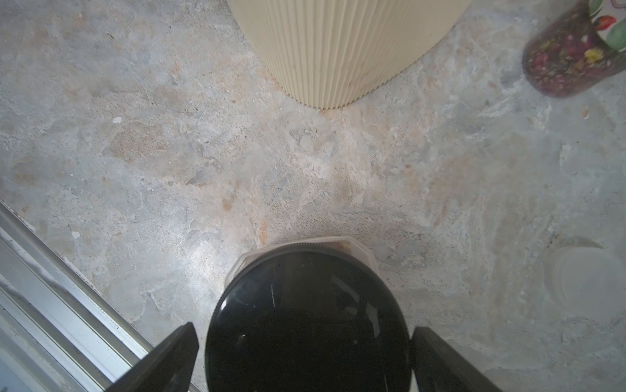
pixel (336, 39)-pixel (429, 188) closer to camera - pixel (336, 39)
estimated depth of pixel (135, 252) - 20.1 cm
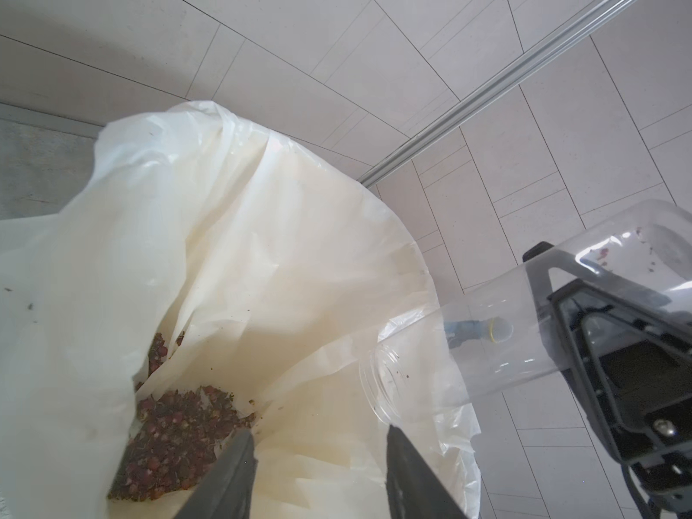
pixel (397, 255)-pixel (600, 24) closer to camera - pixel (397, 255)
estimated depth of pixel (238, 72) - 43.0 cm
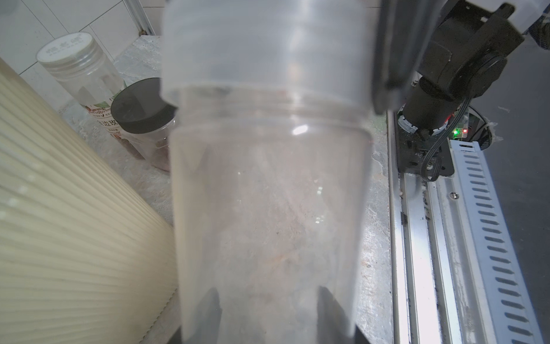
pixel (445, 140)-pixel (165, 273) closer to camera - pixel (165, 273)
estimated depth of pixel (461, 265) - 23.2 cm
